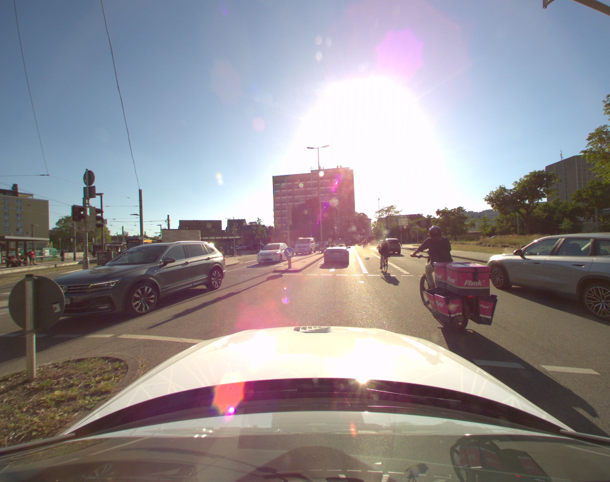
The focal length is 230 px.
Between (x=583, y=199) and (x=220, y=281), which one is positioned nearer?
(x=220, y=281)

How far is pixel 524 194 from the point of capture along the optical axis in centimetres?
3618

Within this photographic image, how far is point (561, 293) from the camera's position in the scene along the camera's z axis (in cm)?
503

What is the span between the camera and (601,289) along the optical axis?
166 inches

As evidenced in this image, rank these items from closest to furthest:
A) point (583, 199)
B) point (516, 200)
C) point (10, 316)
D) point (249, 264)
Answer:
point (10, 316), point (249, 264), point (516, 200), point (583, 199)

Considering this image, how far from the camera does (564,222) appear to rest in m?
62.3

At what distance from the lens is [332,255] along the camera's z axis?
14315 millimetres

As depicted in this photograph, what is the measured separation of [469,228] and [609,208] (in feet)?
97.2

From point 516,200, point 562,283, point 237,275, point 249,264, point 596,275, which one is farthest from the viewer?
point 516,200

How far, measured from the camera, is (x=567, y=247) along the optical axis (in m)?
4.97

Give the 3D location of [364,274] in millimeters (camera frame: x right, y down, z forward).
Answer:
(2465, 1527, 10151)

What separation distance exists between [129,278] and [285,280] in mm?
5085

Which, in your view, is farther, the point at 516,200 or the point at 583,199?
the point at 583,199

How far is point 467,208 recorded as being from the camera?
2930 inches

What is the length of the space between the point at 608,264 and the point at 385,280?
5.29m

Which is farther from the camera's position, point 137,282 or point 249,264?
point 249,264

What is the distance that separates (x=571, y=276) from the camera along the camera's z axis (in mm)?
4740

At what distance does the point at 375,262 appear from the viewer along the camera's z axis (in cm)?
1519

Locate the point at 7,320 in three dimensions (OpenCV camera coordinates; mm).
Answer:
(-7148, 1889, 5402)

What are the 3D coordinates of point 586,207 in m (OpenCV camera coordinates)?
(84.89, -9.57, 69.87)

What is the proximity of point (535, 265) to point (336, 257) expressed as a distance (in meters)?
9.44

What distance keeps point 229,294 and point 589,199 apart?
109862 mm

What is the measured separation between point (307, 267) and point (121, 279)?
29.3 feet
